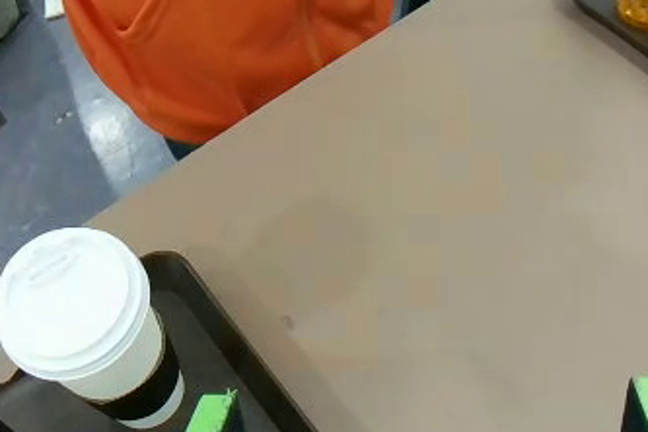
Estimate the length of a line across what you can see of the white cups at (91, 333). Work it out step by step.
Real span ≈ 8.3 cm
Edge pixels: (64, 386), (133, 255)
Span in pixels = √((133 - 64)² + (386 - 255)²) = 148 px
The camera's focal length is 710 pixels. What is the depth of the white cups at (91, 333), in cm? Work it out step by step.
Depth = focal length · real span / span in pixels = 710 · 8.3 / 148 = 39.8 cm
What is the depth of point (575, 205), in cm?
55.0
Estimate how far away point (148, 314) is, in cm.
40.6
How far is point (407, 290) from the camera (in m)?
0.53
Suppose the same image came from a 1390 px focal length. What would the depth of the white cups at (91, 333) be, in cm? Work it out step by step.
Depth = focal length · real span / span in pixels = 1390 · 8.3 / 148 = 78.0 cm
